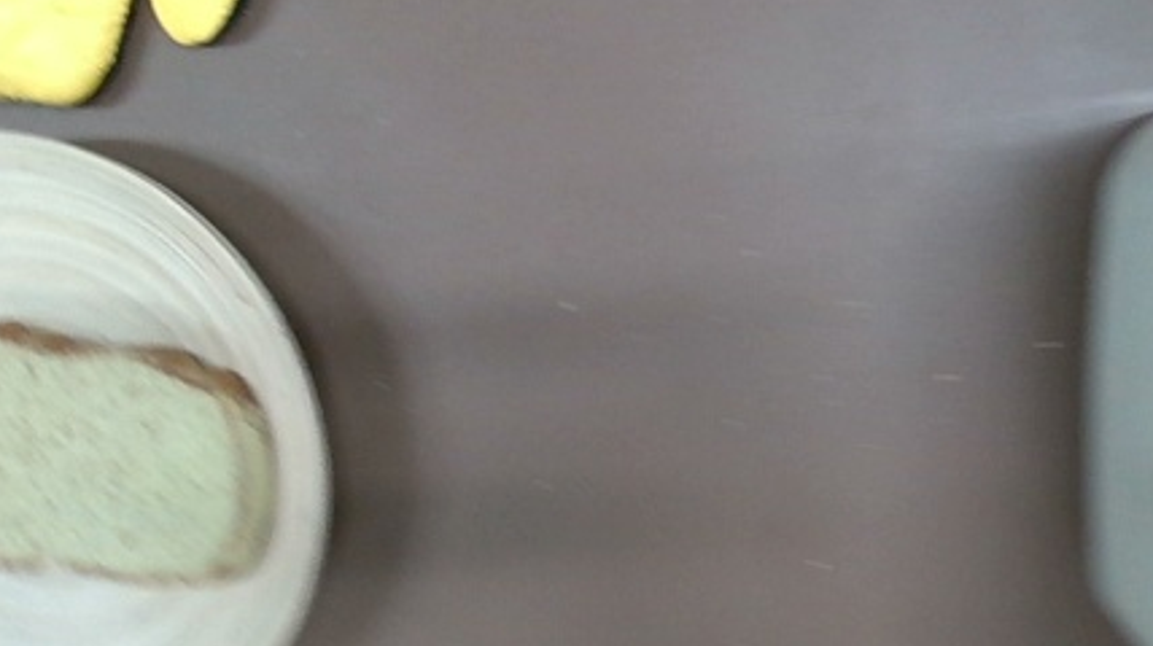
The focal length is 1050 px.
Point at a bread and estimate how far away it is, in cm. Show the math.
Position in the image: (119, 458)
Edges: (123, 577), (126, 348)
Size in the image = √((126 - 123)² + (577 - 348)²) = 229 px
Physical size ≈ 11.0 cm
Depth = focal length · physical size / size in the image = 1050 · 11.0 / 229 = 50.4 cm
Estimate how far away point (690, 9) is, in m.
0.468
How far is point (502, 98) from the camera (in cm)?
47.7
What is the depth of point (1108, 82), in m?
0.465
